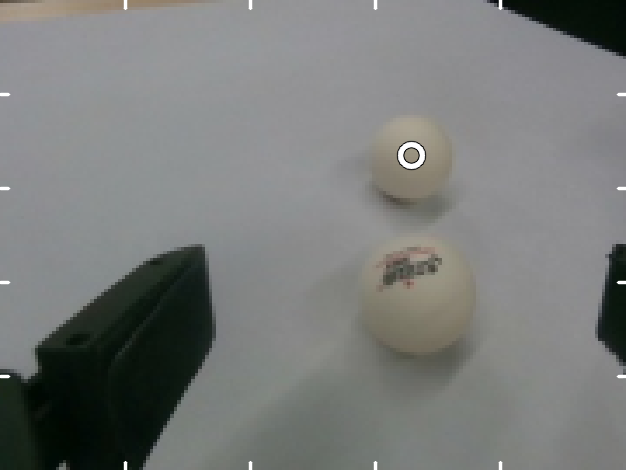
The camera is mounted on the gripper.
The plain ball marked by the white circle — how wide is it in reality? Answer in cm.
Roughly 3.6 cm.
